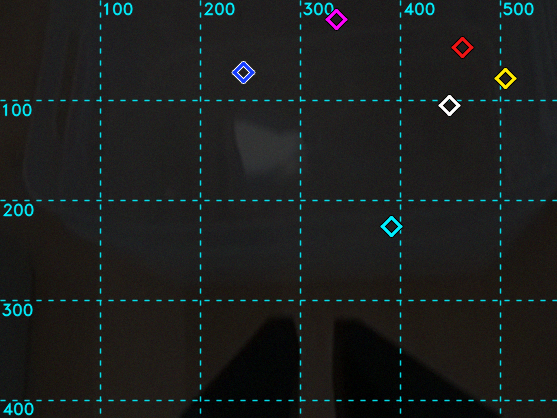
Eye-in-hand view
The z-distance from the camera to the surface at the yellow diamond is 33.1 centimetres.
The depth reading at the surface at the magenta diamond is 36.0 centimetres.
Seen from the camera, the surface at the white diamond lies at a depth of 34.3 centimetres.
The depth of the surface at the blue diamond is 37.5 centimetres.
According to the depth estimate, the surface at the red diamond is 35.6 centimetres from the camera.
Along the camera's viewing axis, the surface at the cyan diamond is 25.9 centimetres out.
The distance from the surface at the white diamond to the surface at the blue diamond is 11.2 centimetres.
